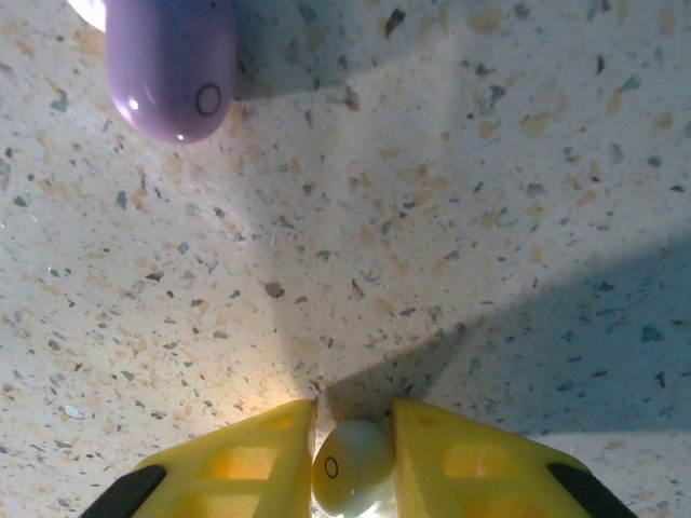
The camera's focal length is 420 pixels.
Input: Distance of the purple earbud at pixel (x=171, y=70) relative to the pale mint earbud at pixel (x=351, y=475) in metres? A rough figure will do.
Output: about 0.08 m
Input: What's the range from the camera to the pale mint earbud at pixel (x=351, y=475) in metres? A rough figure will do.
Output: about 0.08 m
Input: If I'm looking through this camera, how far away is the purple earbud at pixel (x=171, y=70) in metres? A rough figure will do.
Output: about 0.05 m
Input: Does the surface at (x=311, y=151) or the surface at (x=183, y=389) sit farther from the camera?
Output: the surface at (x=183, y=389)
Input: Distance of the speckled bench at pixel (x=464, y=183) from the lens in metres? A rough figure will do.
Output: about 0.07 m
Input: what's the real distance the surface at (x=294, y=207) to the speckled bench at pixel (x=464, y=183)
Answer in metres. A rough figure will do.
Output: about 0.03 m
